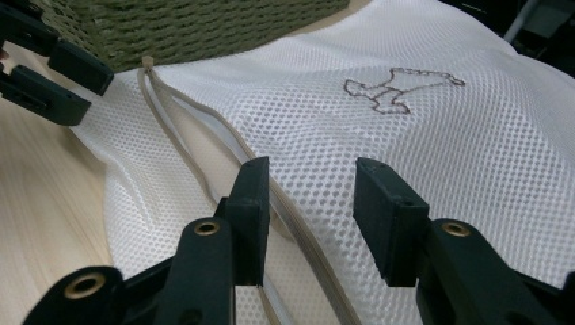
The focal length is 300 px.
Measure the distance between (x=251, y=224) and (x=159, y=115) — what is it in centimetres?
20.0

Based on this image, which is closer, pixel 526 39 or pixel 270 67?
pixel 270 67

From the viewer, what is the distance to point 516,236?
7.62 inches

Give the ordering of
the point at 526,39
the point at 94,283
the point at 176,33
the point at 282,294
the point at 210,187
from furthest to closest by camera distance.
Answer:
1. the point at 526,39
2. the point at 176,33
3. the point at 210,187
4. the point at 282,294
5. the point at 94,283

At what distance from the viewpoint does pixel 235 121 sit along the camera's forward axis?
0.188 meters

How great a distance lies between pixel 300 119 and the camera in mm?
191

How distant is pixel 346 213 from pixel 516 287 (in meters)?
0.088

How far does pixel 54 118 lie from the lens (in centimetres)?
18.5

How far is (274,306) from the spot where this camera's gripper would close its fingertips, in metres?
0.104

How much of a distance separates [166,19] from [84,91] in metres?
0.098

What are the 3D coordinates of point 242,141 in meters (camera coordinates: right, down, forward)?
(-0.028, -0.013, 0.181)

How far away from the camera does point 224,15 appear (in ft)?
1.043

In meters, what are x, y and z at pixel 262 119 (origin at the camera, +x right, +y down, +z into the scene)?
(-0.016, -0.027, 0.189)

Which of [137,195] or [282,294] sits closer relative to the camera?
[282,294]

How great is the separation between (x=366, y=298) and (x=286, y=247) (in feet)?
0.264

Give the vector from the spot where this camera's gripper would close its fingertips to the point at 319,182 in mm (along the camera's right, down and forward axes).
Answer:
(8, 4, 42)

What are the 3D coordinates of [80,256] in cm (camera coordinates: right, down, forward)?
(-14.0, 6.4, 19.8)

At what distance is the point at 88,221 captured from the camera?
0.214 meters

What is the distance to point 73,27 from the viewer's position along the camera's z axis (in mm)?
269

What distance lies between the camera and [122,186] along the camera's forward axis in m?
0.228

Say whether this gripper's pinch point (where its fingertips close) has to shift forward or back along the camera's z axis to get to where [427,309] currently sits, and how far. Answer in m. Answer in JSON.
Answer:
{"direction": "back", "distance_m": 0.043}

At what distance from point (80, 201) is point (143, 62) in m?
0.136

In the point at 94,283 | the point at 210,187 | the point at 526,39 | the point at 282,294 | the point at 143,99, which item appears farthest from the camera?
the point at 526,39

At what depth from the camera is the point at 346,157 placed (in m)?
0.168

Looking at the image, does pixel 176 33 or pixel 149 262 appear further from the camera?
pixel 176 33

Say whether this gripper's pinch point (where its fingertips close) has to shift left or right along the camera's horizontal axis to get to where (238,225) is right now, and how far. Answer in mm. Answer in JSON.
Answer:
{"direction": "left", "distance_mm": 22}

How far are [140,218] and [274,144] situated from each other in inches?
4.53
